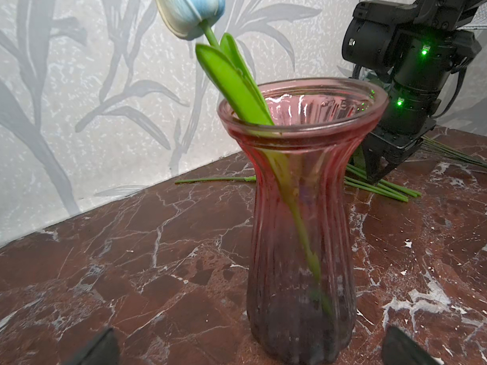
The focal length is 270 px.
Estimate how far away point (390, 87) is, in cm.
35.2
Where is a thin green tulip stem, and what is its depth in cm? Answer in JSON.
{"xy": [205, 25], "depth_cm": 14.7}
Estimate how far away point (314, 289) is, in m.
0.20
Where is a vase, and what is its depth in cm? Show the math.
Pixel: (324, 111)
Endpoints: (266, 351), (306, 79)
Apparent size = sqrt((306 - 266)^2 + (351 - 79)^2) = 275 px
Real size: about 21.8 cm
Distance from the camera = focal length * real size / apparent size = 270 * 21.8 / 275 = 21.4 cm
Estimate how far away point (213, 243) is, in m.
0.39
